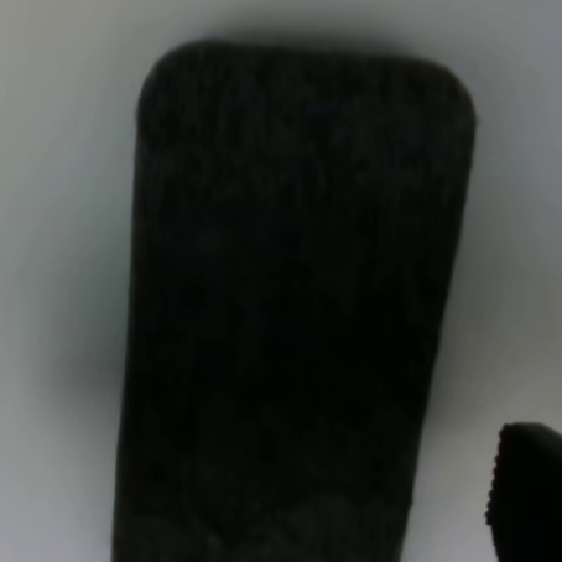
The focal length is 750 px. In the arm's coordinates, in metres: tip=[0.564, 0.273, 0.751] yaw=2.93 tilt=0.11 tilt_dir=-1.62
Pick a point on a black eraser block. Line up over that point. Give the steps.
Black eraser block: pixel (293, 302)
Going straight down, the gripper lands at: (238, 445)
Gap right in the image ≈ 0.009 m
Gap up in the image ≈ 0.025 m
Image right, in the arm's axes = (cos(yaw), sin(yaw)) = (cos(2.93), sin(2.93)) = (-0.978, 0.210)
Image up, in the arm's axes = (-sin(yaw), cos(yaw)) = (-0.210, -0.978)
Move = gap right · image right + gap up · image up = 0.009 · (-0.978, 0.210) + 0.025 · (-0.210, -0.978) = (-0.014, -0.023) m
Target = tip + move = (0.564, 0.273) + (-0.014, -0.023) = (0.550, 0.250) m
Length of the move = √((-0.014)² + (-0.023)²) = 0.027 m
Lined up already (within 0.02 m)? 0.027 ≥ 0.02, so no
